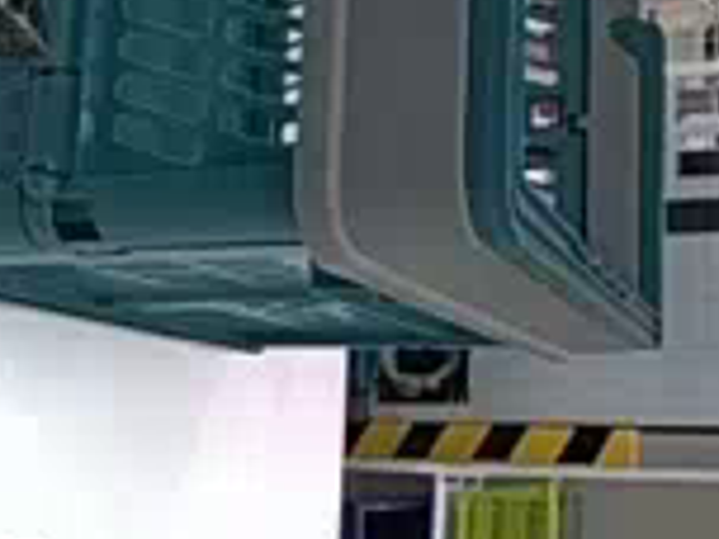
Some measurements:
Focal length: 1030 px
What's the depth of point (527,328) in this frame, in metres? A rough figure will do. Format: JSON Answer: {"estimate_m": 0.40}
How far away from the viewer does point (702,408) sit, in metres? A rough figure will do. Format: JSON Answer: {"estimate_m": 2.14}
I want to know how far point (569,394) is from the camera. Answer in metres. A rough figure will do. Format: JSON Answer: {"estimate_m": 2.26}
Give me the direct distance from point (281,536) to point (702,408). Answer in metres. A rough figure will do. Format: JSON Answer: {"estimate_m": 1.68}
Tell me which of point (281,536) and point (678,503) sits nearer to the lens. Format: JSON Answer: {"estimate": "point (281,536)"}
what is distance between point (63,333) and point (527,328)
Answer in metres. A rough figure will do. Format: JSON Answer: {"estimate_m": 0.21}
